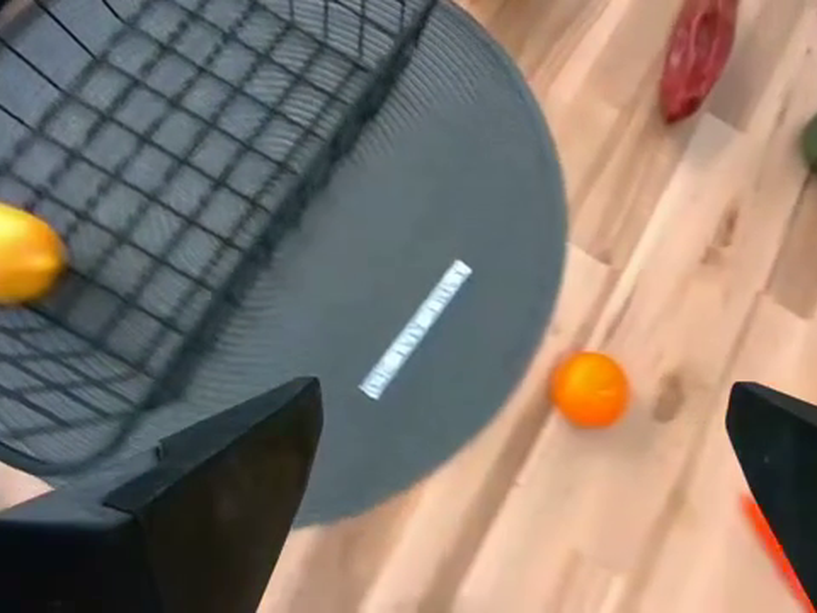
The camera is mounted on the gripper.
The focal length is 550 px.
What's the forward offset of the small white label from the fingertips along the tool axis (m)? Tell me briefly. Estimated 0.209 m.
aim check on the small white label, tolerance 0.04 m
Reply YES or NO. NO
